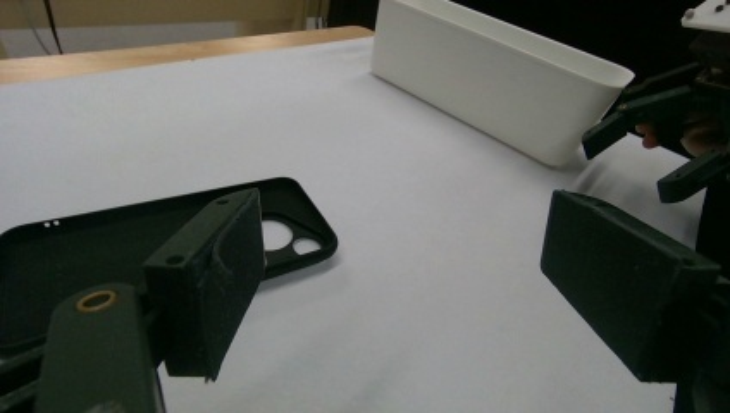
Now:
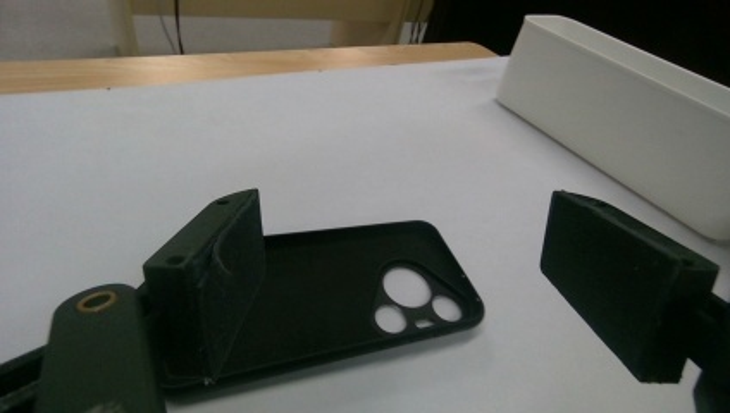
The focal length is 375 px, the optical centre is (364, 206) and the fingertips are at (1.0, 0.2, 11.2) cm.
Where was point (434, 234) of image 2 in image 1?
[297, 188]
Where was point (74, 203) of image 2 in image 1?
out of view
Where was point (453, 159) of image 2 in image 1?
[325, 125]
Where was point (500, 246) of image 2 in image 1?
[362, 193]
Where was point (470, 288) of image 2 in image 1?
[328, 228]
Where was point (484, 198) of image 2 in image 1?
[351, 155]
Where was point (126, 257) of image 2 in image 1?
out of view
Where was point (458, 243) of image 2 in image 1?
[322, 193]
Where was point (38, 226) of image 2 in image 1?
out of view
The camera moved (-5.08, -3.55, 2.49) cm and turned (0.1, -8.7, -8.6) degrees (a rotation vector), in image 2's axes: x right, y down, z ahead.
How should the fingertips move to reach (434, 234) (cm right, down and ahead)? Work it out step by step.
Same point in image 1: (297, 188)
Lens distortion: small
Corrected for the turn = (297, 188) rotated by (-0.1, 8.7, 8.6) degrees = (358, 183)
Parallax in x = 358 - 434 = -76 px
Pixels from centre = 358 - 364 = -6 px
Depth = (focal length × move right - pixels from centre × move ahead) / parallax = (375 × (-5.08) - (-6) × 2.49) / (-76) = (-1905 - (-14.94)) / (-76) = -1890.06 / (-76) = 24.9 cm
Right of the camera = (x - centre x) × depth / focal length = (434 - 364) × 24.9 / 375 = 4.6 cm
Down from the camera = (y - centre y) × depth / focal length = (234 - 206) × 24.9 / 375 = 1.9 cm
Offset = (right, down, depth) - fingertips = (4.6, 1.9, 24.9) - (1.0, 0.2, 11.2) = (3.6, 1.7, 13.7) cm
Between the fingers? no
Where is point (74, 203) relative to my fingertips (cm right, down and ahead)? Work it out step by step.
Same point in image 1: out of view, so can't triangulate
Depth by eye ≈ 21.2 cm
Right of the camera ≈ -16.6 cm
Down from the camera ≈ -0.2 cm
Offset = (right, down, depth) - fingertips = (-16.6, -0.2, 21.2) - (1.0, 0.2, 11.2) = (-17.6, -0.4, 10.0) cm
Between the fingers? no
